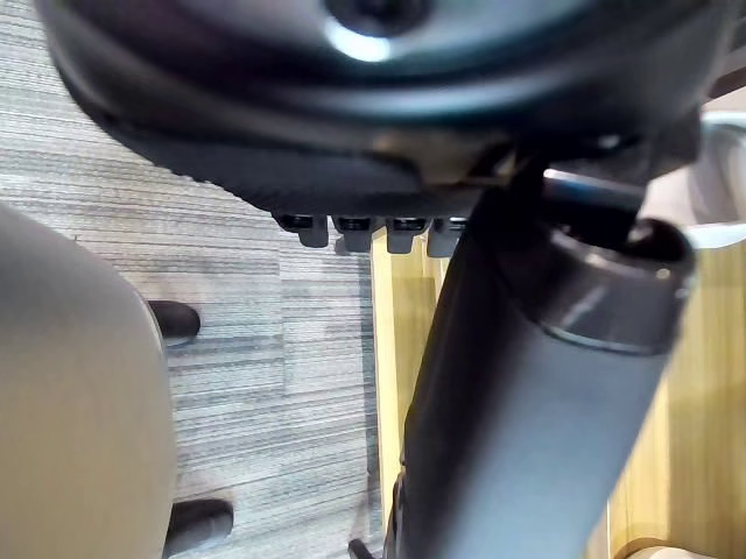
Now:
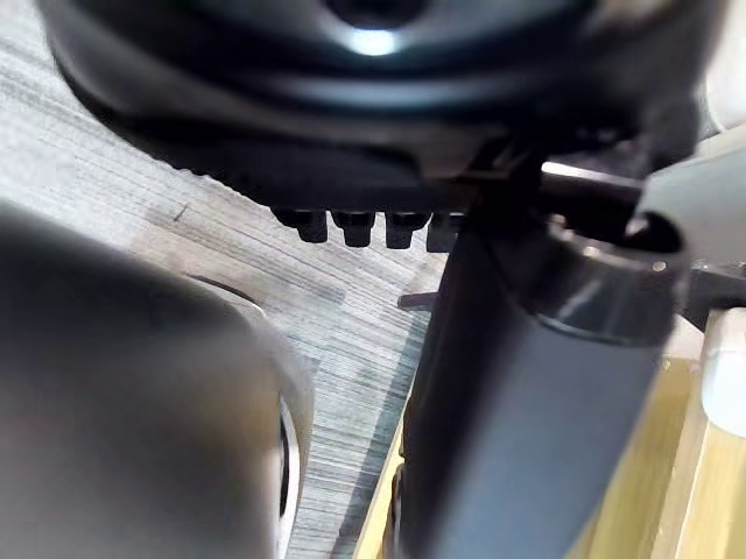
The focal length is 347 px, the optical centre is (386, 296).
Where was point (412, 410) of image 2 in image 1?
on the gripper
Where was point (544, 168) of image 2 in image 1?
moved
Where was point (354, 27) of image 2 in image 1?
moved
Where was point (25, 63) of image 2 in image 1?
out of view
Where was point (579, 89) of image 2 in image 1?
on the gripper
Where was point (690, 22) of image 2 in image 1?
on the gripper
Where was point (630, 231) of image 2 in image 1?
on the gripper
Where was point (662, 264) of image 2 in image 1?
on the gripper
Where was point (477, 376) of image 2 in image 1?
on the gripper
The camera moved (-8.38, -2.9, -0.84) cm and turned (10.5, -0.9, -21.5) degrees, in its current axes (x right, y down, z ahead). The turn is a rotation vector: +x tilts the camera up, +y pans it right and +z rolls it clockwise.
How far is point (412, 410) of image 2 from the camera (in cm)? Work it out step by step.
Match in image 1: it moves with the camera, so can't triangulate
Depth by eye ≈ 6.3 cm
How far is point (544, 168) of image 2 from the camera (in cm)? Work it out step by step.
Match in image 1: it moved, so can't triangulate
Depth by eye ≈ 4.6 cm
